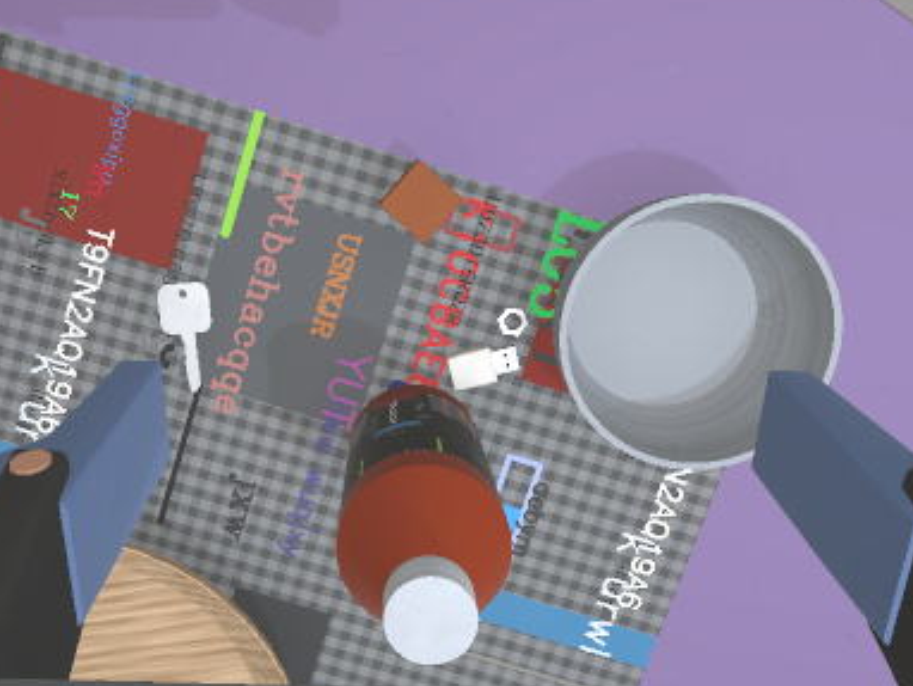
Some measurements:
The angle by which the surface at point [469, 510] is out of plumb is 34°.
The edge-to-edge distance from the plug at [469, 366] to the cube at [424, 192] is 5.9 cm.
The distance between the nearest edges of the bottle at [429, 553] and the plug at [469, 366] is 0.5 cm.
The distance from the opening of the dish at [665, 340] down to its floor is 4.7 cm.
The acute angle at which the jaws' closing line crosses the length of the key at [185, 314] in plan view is 85°.
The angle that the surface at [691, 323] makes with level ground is 0°.
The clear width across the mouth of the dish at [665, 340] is 11.5 cm.
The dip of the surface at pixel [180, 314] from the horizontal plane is 0°.
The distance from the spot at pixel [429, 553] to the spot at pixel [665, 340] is 18.6 cm.
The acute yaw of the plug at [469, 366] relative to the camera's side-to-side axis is 13°.
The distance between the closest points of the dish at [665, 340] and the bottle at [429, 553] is 4.6 cm.
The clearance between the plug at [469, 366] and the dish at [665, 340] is 2.0 cm.
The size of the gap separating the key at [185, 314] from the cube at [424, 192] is 9.5 cm.
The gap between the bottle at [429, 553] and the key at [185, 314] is 7.9 cm.
